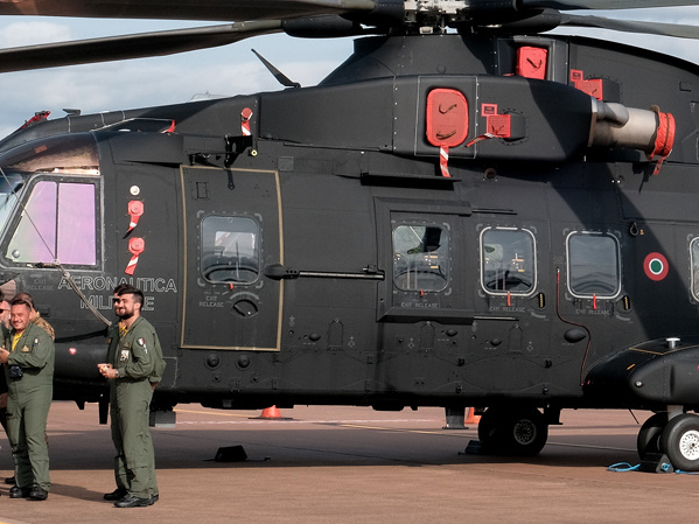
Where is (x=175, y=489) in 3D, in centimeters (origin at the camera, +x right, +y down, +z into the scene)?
(-154, 203, 1495)

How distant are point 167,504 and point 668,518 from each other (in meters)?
4.08

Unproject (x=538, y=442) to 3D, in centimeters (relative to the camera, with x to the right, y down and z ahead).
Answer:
(221, 212, 1912)

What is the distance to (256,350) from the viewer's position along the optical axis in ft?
51.4

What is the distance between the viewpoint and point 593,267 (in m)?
16.8

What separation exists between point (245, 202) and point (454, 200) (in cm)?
215

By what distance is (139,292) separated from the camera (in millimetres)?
14508

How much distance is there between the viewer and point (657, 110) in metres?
16.9

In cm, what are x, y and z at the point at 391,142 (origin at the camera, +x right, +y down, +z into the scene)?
(42, -118, 1628)

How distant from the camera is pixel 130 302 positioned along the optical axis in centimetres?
1378

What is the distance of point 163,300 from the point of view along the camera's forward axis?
50.4 ft

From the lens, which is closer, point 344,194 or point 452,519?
point 452,519

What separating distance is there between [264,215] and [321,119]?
1.18 metres

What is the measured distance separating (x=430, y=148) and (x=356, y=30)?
137 cm

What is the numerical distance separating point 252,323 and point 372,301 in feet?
4.02

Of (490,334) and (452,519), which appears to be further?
(490,334)

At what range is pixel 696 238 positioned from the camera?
1727 centimetres

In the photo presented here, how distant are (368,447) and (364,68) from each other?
232 inches

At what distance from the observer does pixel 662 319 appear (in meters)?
17.1

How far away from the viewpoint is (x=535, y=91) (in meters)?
16.4
